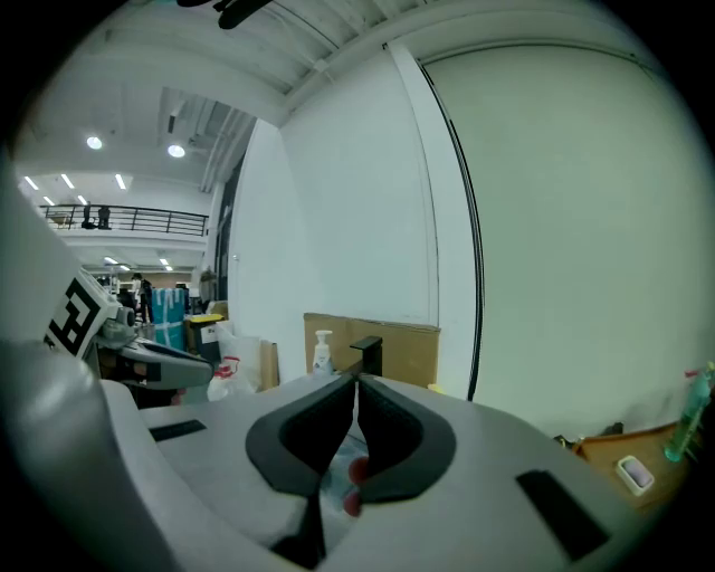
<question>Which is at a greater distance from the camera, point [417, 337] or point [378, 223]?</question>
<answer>Point [378, 223]</answer>
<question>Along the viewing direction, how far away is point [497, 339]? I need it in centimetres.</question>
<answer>About 46.1 cm</answer>
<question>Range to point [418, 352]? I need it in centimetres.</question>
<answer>About 44.0 cm</answer>
